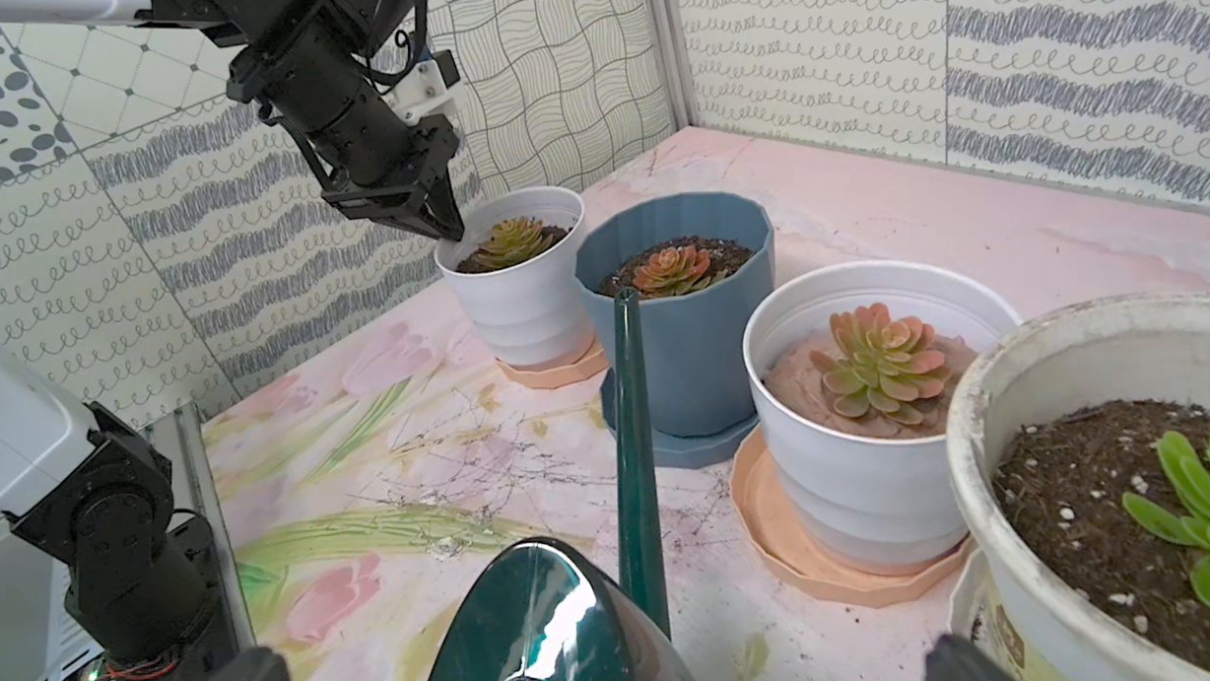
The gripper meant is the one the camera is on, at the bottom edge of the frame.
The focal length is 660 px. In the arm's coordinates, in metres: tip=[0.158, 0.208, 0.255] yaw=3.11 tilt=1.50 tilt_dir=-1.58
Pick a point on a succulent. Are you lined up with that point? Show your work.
Succulent: pixel (884, 373)
Spot straight below the gripper: below the image
Offset right in the image: about 0.107 m
Offset up in the image: about 0.198 m
Image right, in the arm's axes = (cos(yaw), sin(yaw)) = (cos(3.11), sin(3.11)) = (-1.000, 0.032)
Image up, in the arm's axes = (-sin(yaw), cos(yaw)) = (-0.032, -1.000)
Move = offset right * image right + offset up * image up = 0.107 * (-1.000, 0.032) + 0.198 * (-0.032, -1.000) = (-0.113, -0.195) m
Target = tip + move = (0.158, 0.208) + (-0.113, -0.195) = (0.045, 0.013) m
Length of the move = sqrt((-0.113)^2 + (-0.195)^2) = 0.225 m
Lined up (within 0.02 m)? 0.225 >= 0.02, so no
